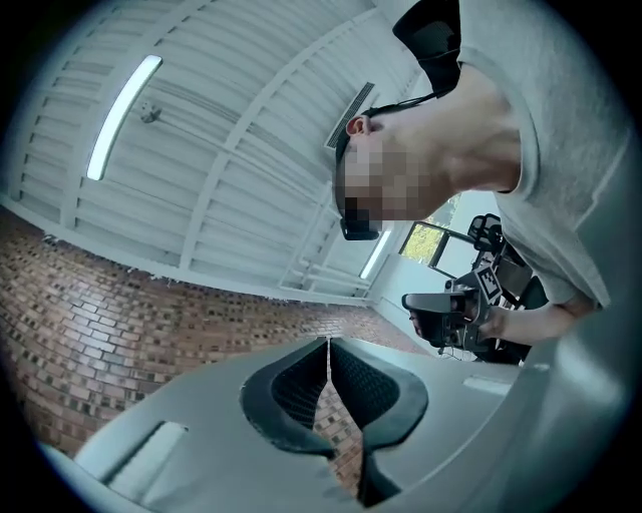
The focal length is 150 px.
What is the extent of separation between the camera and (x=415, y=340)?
2.37 meters

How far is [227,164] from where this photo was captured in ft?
4.14

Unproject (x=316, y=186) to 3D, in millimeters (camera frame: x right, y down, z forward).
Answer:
(-85, -935, 1876)

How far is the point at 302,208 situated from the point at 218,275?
1.34m

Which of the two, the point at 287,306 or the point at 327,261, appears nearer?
the point at 287,306

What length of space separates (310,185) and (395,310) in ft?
9.05

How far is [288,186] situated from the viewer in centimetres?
169.9

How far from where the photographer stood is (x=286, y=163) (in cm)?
156.3

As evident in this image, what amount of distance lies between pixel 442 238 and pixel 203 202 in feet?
13.21

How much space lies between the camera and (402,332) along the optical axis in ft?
8.46

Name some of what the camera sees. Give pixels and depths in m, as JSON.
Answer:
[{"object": "white ribbed ceiling", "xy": [201, 150], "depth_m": 1.061}]

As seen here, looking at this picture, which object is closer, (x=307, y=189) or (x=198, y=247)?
(x=198, y=247)

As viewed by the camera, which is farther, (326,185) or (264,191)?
(326,185)

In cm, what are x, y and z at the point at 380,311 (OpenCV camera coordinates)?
(123.2, 114.1, 302.8)

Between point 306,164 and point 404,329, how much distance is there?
3235mm

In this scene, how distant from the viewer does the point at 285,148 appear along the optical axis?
148.2cm

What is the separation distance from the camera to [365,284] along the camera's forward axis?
308.3 centimetres

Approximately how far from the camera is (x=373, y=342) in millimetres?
1823
